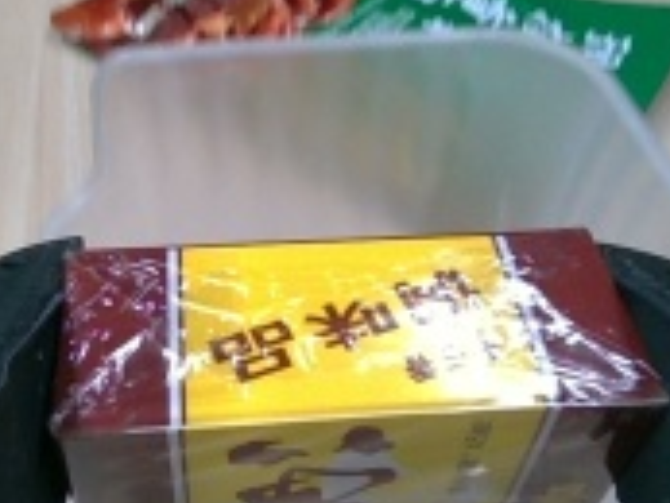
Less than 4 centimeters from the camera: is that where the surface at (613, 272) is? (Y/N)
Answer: N.
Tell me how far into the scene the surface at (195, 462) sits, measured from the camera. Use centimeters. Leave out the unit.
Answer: 7.5
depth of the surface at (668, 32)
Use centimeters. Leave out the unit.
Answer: 35.6
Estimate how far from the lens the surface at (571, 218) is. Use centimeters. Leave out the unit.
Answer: 23.3
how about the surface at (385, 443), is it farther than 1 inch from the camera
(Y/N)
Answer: Y.
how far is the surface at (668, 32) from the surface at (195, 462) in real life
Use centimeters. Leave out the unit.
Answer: 33.6
